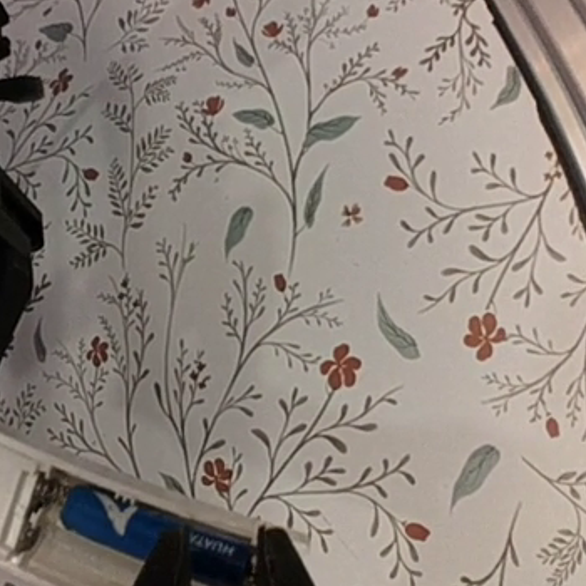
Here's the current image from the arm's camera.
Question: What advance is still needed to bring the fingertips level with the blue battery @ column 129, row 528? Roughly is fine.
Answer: around 1cm

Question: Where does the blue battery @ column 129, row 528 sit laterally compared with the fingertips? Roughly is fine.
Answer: 2cm to the left

